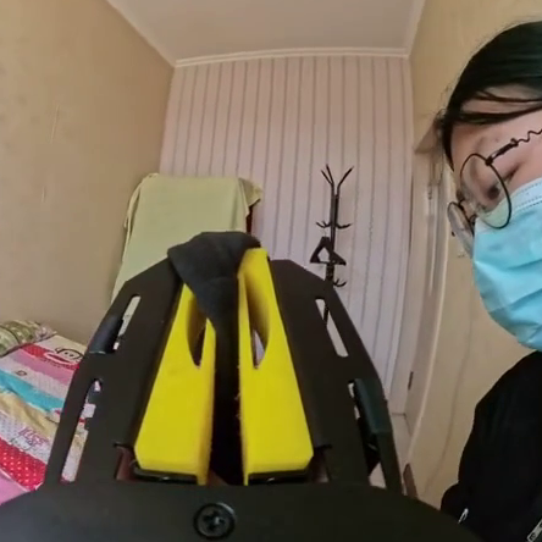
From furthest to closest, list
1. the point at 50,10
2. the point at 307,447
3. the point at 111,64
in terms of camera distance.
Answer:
the point at 111,64 → the point at 50,10 → the point at 307,447

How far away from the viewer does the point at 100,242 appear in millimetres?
2092

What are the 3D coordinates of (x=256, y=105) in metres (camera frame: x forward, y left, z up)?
(2.573, 0.089, 1.322)

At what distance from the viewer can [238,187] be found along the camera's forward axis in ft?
7.70

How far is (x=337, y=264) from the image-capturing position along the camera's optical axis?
2.59 metres

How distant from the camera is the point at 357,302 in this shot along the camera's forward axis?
2632 millimetres

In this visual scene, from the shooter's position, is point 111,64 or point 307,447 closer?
point 307,447

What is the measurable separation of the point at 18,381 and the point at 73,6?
2.02 metres

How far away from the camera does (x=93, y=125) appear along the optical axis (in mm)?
1831

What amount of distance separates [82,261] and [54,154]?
694 mm

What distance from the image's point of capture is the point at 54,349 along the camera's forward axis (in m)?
1.40

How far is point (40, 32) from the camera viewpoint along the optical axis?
127.6cm

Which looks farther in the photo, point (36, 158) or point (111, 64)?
point (111, 64)

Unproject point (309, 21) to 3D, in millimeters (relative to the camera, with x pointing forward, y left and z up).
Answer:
(2134, -332, 1815)

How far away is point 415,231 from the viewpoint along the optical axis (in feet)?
8.39

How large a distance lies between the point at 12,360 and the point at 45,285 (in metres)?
0.61

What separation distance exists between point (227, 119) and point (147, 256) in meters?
1.27

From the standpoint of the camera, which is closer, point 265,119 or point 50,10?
point 50,10

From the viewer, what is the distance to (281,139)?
2.58 meters

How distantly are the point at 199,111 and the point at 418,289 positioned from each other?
2.23 meters

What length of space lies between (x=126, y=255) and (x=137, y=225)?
236 mm

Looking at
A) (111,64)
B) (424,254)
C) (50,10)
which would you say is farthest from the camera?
(424,254)

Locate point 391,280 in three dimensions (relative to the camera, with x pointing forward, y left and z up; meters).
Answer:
(2.615, -0.937, -0.075)
